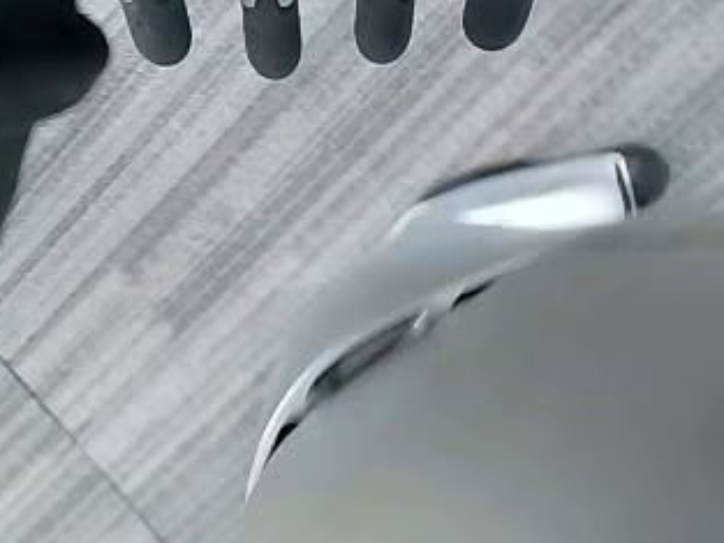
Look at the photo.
I wonder if the surface at (655, 442) is further away from the camera than the surface at (581, 24).
=> No.
Find the real distance, not the image one, between the surface at (581, 24) and the surface at (628, 42). Give it in centimeters.
=> 3.3
Could you estimate how far the surface at (628, 42) is from the camera, in centimeters?
=> 53.8
Estimate depth: the surface at (33, 255). Give it in centimeters.
=> 61.6
How far from the camera would you say the surface at (123, 472) is, in centimeters?
=> 64.9
Depth to the surface at (417, 95), please. Give it in centimeters.
=> 55.6
